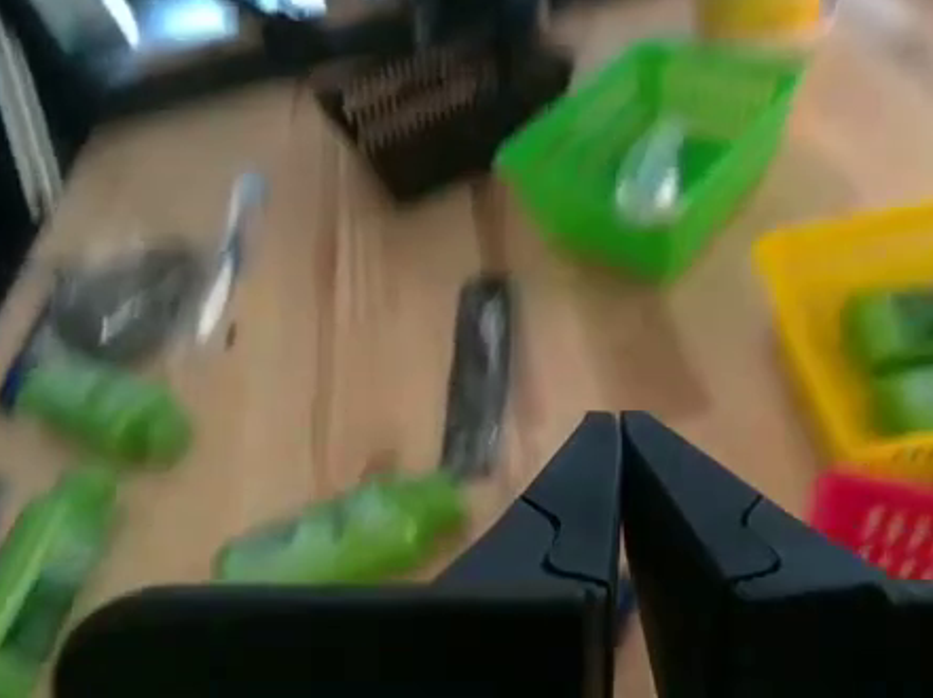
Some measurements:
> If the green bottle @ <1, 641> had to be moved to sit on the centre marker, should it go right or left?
right
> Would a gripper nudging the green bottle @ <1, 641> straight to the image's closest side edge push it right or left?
left
